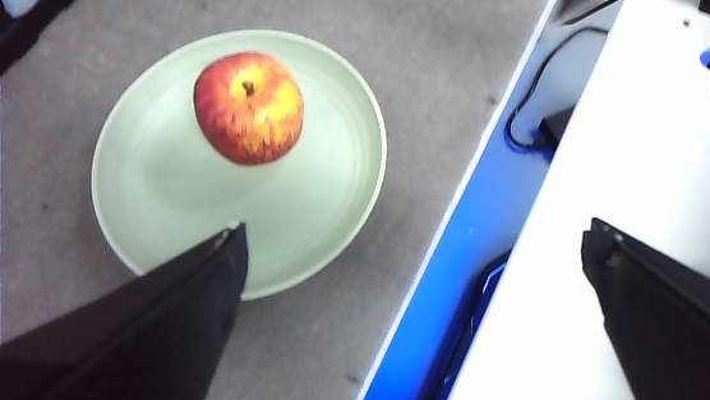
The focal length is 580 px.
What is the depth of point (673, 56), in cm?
45.2
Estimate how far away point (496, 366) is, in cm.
36.5
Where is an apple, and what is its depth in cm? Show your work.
Pixel: (248, 101)
Edges: (236, 54), (263, 162)
Size in the image = √((263 − 236)² + (162 − 54)²) = 111 px
Actual size ≈ 6.5 cm
Distance from the camera = focal length × actual size / size in the image = 580 × 6.5 / 111 = 34.0 cm
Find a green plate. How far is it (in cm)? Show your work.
Pixel: (166, 192)
Edges: (103, 128), (378, 191)
Size in the image = √((378 − 103)² + (191 − 128)²) = 282 px
Actual size ≈ 20.1 cm
Distance from the camera = focal length × actual size / size in the image = 580 × 20.1 / 282 = 41.3 cm
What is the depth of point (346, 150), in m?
0.42
